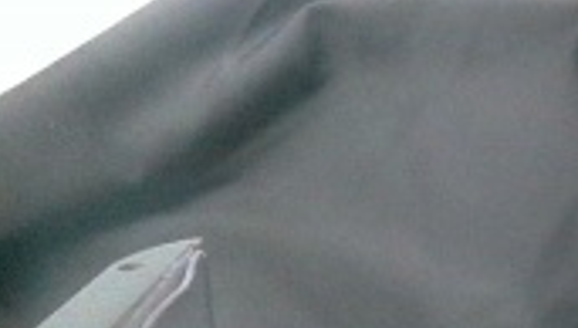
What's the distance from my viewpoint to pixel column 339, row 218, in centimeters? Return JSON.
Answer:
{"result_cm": 19.5}
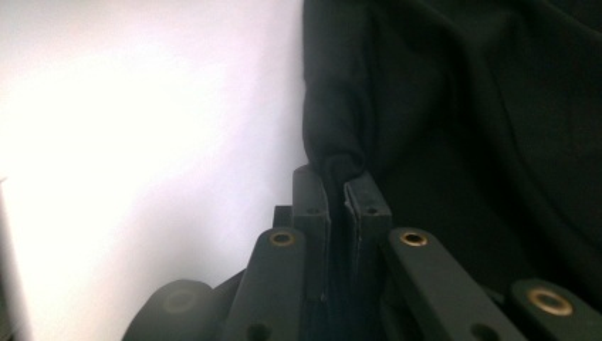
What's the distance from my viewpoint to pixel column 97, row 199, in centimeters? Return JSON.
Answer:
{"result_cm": 12.5}
